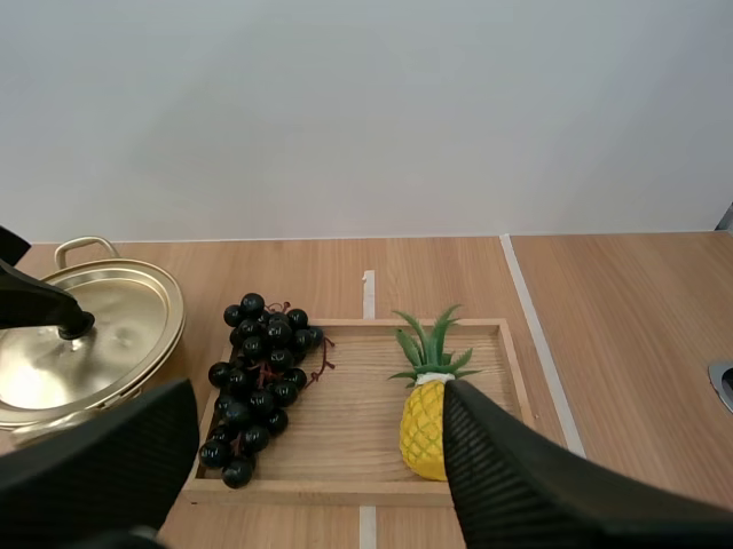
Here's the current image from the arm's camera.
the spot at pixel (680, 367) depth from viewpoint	399 millimetres
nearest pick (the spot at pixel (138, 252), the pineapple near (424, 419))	the pineapple near (424, 419)
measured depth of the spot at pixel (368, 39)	387 millimetres
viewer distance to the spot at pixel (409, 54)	396 millimetres
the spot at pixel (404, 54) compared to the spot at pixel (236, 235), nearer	the spot at pixel (404, 54)
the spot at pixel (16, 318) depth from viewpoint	279 millimetres
